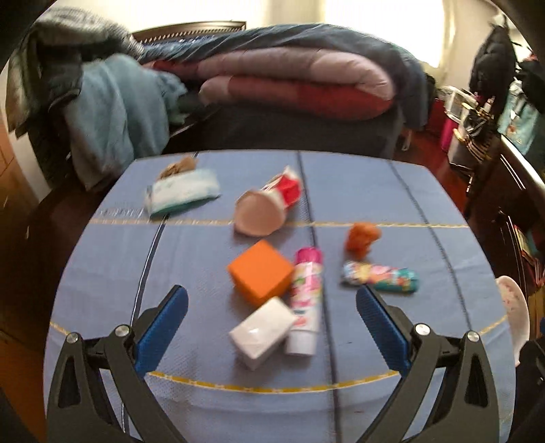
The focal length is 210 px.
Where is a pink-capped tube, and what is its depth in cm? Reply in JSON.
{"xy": [304, 299], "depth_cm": 14.4}
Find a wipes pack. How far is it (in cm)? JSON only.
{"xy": [182, 193], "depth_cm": 22.8}
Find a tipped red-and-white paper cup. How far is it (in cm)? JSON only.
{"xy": [265, 208], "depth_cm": 18.5}
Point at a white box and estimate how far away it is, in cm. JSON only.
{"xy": [262, 332], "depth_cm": 10.0}
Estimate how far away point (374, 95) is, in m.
0.314
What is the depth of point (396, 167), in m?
0.310
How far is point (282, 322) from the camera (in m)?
0.107
